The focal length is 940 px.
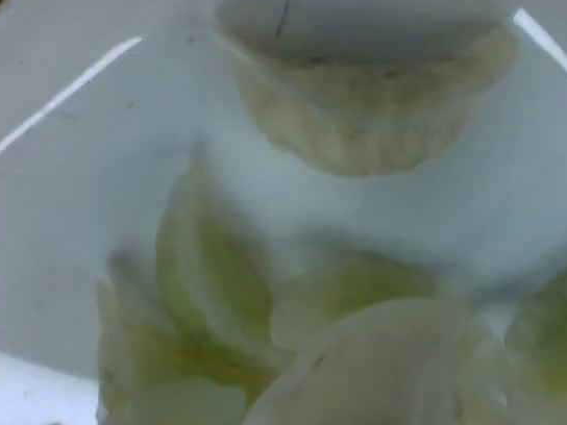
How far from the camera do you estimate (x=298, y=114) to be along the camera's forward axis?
17.4 centimetres

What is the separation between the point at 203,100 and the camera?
0.588 feet

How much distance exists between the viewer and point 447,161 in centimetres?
18.2

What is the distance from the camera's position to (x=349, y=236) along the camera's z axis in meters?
0.19

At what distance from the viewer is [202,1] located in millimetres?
176

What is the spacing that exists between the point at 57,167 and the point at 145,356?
0.04 m

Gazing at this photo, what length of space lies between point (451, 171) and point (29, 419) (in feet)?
0.32

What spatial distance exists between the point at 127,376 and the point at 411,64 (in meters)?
0.08

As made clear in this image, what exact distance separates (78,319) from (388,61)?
7.9 cm

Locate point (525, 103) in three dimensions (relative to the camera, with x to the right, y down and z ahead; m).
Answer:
(0.047, -0.021, 0.180)

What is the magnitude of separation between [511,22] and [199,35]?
0.06m

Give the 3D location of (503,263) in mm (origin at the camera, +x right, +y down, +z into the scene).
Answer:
(45, 10, 189)

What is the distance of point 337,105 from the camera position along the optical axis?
0.567 feet

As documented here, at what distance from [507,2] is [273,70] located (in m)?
0.04

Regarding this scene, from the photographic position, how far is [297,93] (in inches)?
6.81

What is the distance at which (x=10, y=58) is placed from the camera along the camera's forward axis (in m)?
0.18

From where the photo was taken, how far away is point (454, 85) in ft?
0.58

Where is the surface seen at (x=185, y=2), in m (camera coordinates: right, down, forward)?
(-0.018, -0.038, 0.176)
